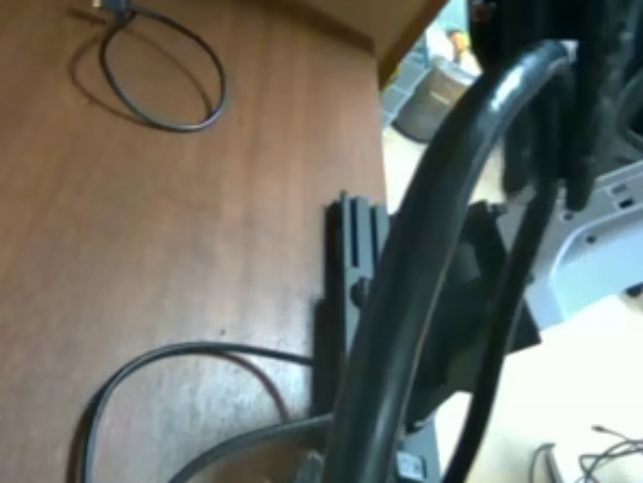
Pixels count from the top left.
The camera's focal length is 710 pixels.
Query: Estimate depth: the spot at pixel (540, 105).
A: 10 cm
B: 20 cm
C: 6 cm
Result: A
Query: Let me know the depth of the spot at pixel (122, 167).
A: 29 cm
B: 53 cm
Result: B
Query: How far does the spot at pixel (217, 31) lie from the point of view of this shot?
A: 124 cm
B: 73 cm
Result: B
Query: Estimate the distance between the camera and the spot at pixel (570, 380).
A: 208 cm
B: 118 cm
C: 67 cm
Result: A
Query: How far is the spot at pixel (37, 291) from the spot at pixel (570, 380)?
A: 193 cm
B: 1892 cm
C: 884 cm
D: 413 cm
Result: A
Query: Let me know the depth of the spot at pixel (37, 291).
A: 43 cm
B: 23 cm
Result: A
